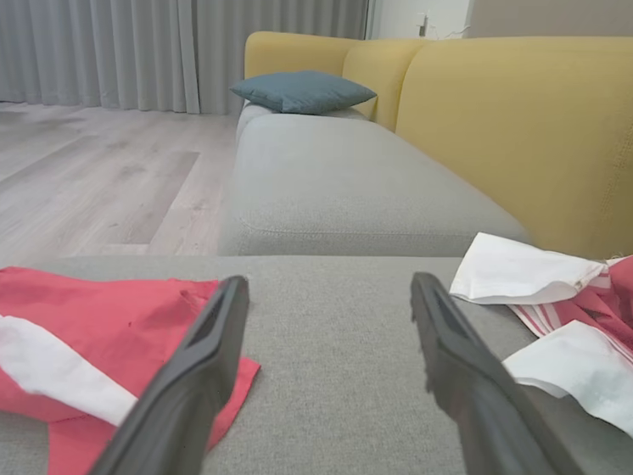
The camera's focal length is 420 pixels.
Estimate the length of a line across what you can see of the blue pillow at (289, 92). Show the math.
Physical size ≈ 62.2 cm
Endpoints: (234, 92), (374, 92)
Apparent size = 374 - 234 = 140 px
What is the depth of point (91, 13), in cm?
315.8
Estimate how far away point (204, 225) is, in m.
1.466
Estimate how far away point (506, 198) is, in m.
0.905
